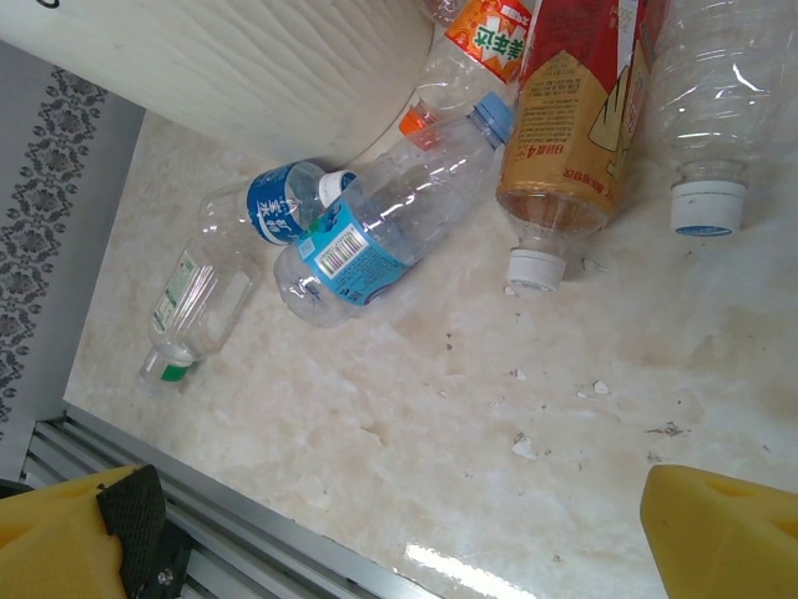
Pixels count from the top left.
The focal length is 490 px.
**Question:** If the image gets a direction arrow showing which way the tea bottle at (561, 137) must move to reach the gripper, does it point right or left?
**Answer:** left

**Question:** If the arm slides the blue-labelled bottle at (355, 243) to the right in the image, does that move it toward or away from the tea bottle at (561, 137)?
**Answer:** toward

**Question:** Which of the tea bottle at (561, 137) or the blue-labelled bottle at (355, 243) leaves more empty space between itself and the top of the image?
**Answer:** the blue-labelled bottle

